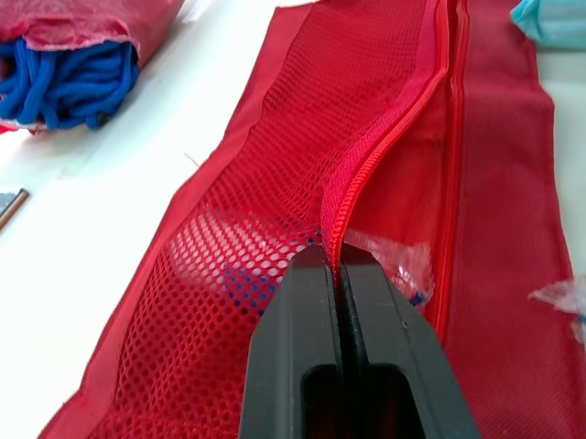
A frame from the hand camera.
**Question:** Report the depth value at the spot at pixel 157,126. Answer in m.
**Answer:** 0.276 m

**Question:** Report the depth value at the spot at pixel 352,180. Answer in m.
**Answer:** 0.112 m

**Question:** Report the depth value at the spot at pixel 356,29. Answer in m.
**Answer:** 0.196 m

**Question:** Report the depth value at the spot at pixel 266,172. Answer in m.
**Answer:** 0.153 m

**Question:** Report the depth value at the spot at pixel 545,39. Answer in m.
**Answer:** 0.159 m

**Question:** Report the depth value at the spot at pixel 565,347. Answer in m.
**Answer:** 0.100 m

